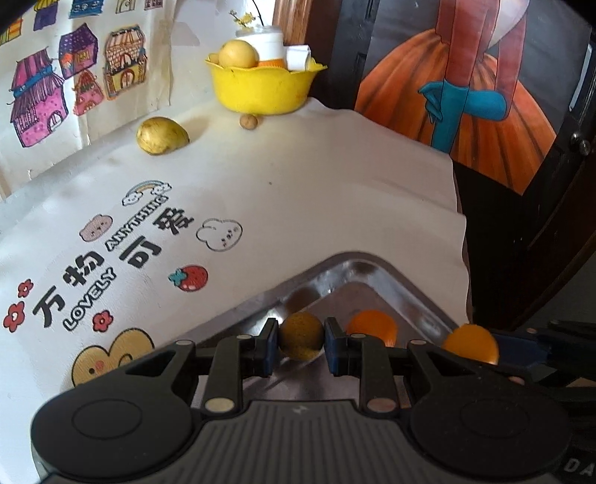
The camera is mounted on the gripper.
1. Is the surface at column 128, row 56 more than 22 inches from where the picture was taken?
Nope.
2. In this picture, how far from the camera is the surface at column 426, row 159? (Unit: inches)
Depth: 17.0 inches.
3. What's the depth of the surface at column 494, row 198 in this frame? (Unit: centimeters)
It's 71.1 centimeters away.
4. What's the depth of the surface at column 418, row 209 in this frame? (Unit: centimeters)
30.9 centimeters, roughly.
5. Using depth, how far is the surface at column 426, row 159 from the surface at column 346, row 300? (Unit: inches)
Somewhere around 14.1 inches.
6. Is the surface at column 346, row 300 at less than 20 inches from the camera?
Yep.
